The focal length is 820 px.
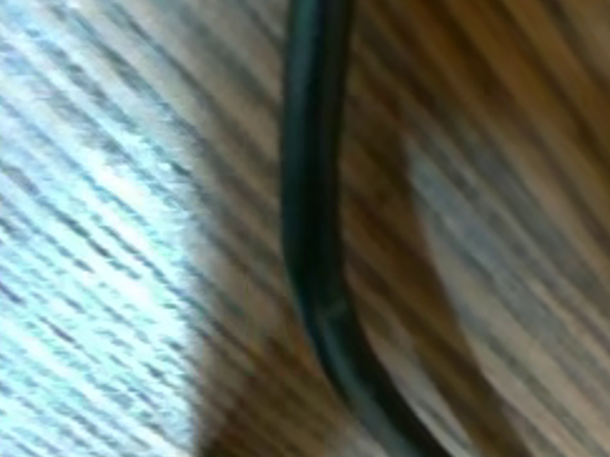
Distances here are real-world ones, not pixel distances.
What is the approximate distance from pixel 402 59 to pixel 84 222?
0.034 meters

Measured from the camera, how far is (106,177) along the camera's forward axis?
0.079m

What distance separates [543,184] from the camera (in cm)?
7.0

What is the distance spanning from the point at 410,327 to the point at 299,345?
0.012 m

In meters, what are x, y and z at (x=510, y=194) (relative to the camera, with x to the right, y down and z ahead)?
(0.018, -0.003, 0.071)

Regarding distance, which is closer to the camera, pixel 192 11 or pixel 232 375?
pixel 192 11

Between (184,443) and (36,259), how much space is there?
2.6 cm

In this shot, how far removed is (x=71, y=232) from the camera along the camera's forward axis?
0.271ft

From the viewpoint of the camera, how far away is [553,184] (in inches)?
2.75

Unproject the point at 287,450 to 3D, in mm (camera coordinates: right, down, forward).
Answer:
(-2, 25, 94)

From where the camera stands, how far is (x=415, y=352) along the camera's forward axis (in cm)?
8.3

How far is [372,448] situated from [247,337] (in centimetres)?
1.9

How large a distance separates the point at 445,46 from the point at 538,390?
3.8 cm

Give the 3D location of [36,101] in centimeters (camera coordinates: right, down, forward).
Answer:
(-2.2, -1.1, 7.6)

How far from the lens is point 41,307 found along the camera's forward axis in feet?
0.290

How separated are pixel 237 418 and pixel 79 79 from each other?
0.130 ft

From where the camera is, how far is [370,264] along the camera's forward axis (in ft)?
0.257

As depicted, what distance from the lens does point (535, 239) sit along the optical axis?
0.073 meters

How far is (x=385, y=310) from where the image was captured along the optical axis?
0.081 metres
